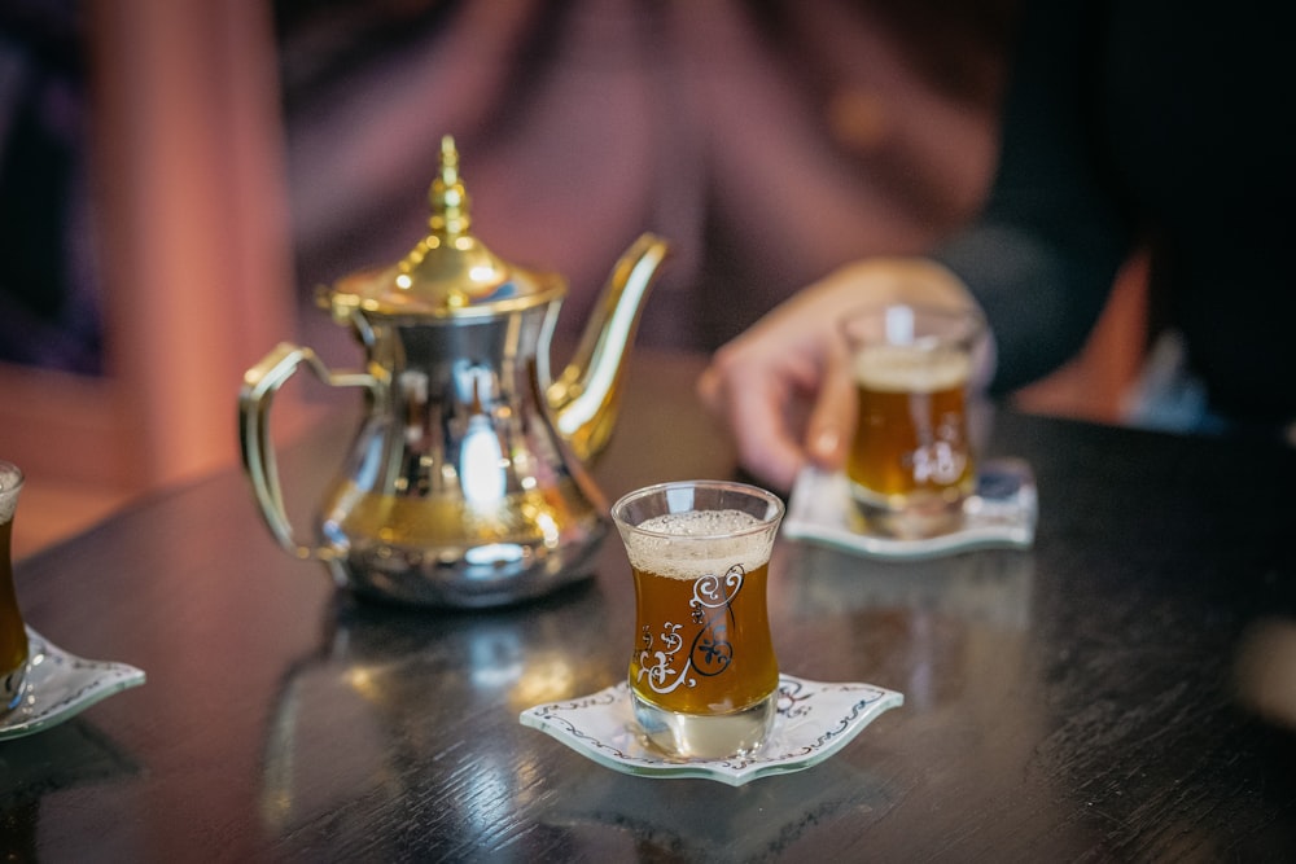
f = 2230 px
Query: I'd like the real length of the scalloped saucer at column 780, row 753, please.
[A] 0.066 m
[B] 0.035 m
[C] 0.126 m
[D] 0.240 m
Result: C
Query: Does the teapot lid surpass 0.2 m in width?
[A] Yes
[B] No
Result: B
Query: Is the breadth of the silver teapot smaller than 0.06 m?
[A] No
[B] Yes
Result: A
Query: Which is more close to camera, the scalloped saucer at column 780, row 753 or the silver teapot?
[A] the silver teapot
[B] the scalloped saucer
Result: B
